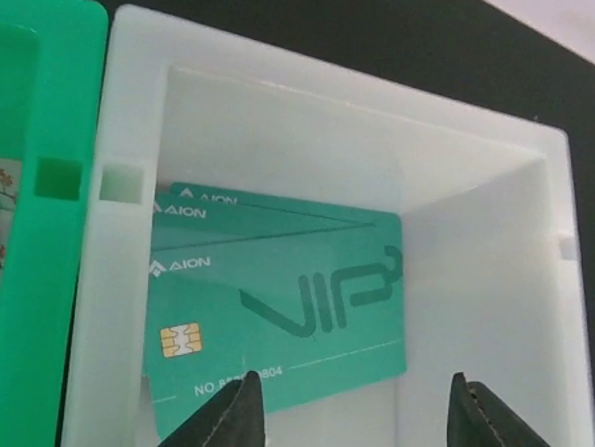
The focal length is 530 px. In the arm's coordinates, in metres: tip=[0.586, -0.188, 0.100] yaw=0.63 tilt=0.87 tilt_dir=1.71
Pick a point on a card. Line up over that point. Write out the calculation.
Card: at (303, 310)
Going straight down, the gripper lands at: (230, 395)
Gap right in the picture ≈ 0.019 m
Gap up in the picture ≈ 0.027 m
Picture right, in the arm's axes = (cos(yaw), sin(yaw)) = (cos(0.63), sin(0.63)) = (0.808, 0.589)
Picture up, in the arm's axes = (-sin(yaw), cos(yaw)) = (-0.589, 0.808)
Move = gap right × picture right + gap up × picture up = 0.019 × (0.808, 0.589) + 0.027 × (-0.589, 0.808) = (-0.001, 0.033) m
Target = tip + move = (0.586, -0.188) + (-0.001, 0.033) = (0.585, -0.155) m
Length of the move = √((-0.001)² + 0.033²) = 0.033 m
Lined up before the move (within 0.02 m)? 0.033 ≥ 0.02, so no
